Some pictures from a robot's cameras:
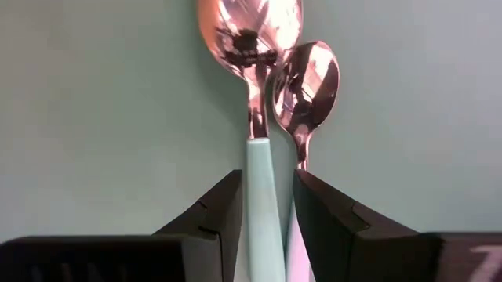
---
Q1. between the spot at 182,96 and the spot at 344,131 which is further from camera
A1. spot at 344,131

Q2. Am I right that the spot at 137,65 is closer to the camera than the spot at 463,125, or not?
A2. Yes.

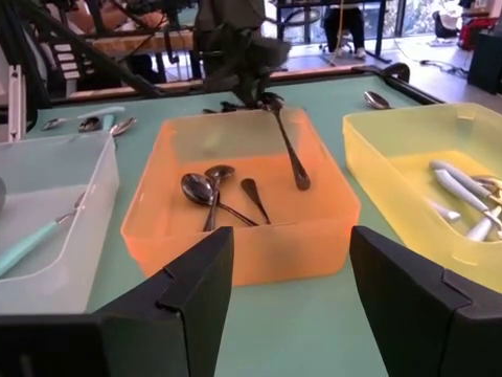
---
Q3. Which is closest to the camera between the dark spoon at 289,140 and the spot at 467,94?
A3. dark spoon at 289,140

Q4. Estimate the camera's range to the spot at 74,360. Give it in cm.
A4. 3.5

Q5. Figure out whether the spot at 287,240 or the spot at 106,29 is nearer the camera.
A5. spot at 287,240

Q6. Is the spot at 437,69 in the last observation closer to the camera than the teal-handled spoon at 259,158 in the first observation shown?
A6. No.

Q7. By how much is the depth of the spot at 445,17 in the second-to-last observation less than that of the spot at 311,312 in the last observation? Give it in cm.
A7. 13.9

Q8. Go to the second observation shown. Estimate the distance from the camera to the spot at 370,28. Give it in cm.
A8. 459.5

